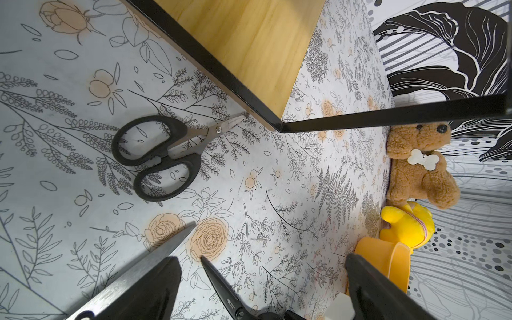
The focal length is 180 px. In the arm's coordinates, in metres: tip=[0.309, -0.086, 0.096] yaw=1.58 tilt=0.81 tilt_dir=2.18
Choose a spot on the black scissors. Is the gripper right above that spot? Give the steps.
Black scissors: at (182, 134)
Spot straight below the gripper: (196, 218)
Error right in the picture ~ -0.012 m
Error up in the picture ~ 0.068 m
Picture right, in the arm's axes = (cos(yaw), sin(yaw)) = (cos(1.58), sin(1.58)) = (-0.009, 1.000)
Picture up, in the arm's axes = (-sin(yaw), cos(yaw)) = (-1.000, -0.009)
Move = error right * picture right + error up * picture up = -0.012 * (-0.009, 1.000) + 0.068 * (-1.000, -0.009) = (-0.068, -0.013) m
Goal = tip + move = (0.309, -0.086) + (-0.068, -0.013) = (0.241, -0.099) m
Length of the move = sqrt((-0.068)**2 + (-0.013)**2) = 0.069 m
Lined up (within 0.02 m)? 0.069 >= 0.02, so no
